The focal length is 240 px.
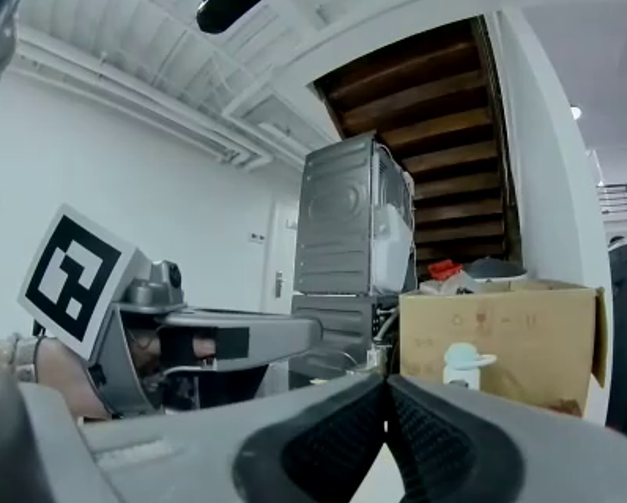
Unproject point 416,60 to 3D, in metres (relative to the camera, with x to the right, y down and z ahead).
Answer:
(0.608, -1.306, 1.252)

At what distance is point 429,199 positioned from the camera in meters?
2.087

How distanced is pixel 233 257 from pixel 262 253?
1.203 ft

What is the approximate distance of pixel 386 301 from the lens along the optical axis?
103.8 centimetres

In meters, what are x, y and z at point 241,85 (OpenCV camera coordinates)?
(-0.710, -1.455, 1.954)

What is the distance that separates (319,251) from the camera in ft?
4.035

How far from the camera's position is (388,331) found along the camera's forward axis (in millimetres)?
986

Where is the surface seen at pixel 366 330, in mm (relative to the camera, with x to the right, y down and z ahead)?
(216, 341, 974)

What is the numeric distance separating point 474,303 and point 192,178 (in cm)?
267.1

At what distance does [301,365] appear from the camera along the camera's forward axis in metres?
1.195

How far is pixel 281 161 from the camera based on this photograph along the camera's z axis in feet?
10.233

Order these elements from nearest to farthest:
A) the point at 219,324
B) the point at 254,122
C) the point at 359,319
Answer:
the point at 219,324 < the point at 359,319 < the point at 254,122

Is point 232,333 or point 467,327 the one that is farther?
point 467,327

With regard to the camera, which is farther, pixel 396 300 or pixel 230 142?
pixel 230 142

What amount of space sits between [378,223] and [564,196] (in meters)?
0.798

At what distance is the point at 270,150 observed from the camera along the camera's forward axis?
249.9cm

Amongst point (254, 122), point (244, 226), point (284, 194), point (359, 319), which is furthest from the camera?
point (284, 194)

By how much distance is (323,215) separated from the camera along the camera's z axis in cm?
125.0

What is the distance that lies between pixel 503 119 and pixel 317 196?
5.491 feet

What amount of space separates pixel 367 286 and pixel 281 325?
0.897 m

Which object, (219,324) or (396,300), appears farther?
(396,300)

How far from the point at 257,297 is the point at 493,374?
2.669m

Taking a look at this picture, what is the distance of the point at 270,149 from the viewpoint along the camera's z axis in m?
2.495
